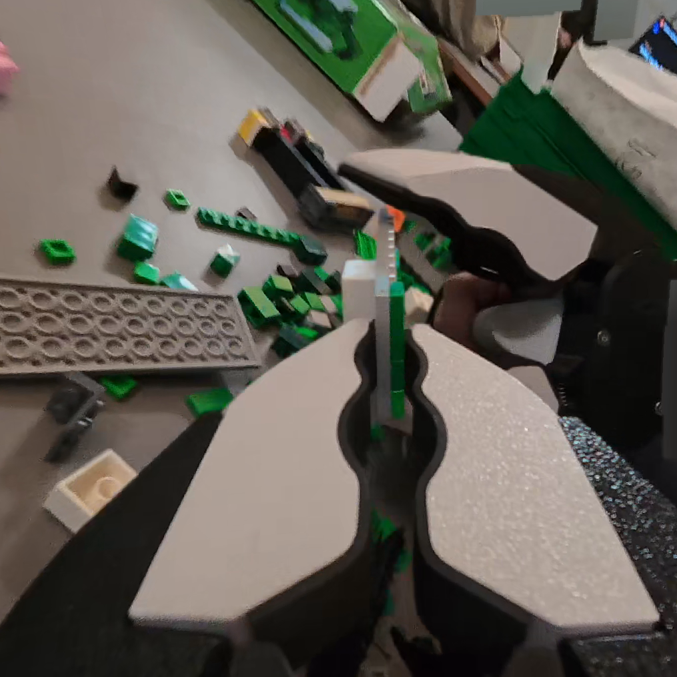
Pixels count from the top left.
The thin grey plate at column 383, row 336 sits 5 in from the camera.
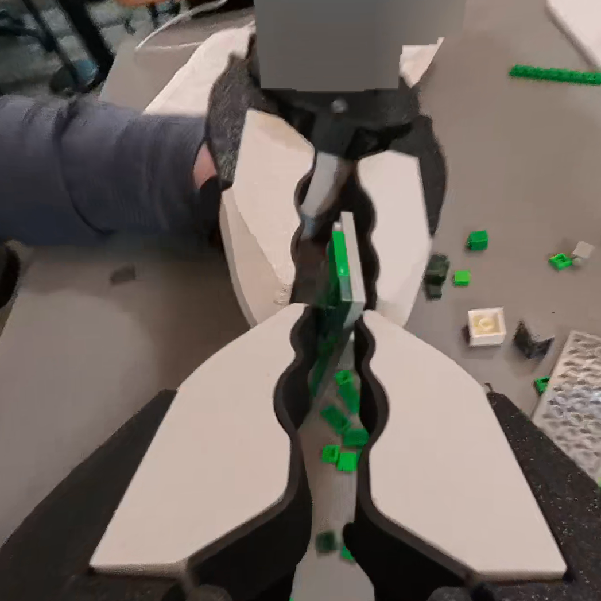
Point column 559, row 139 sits 12 in from the camera.
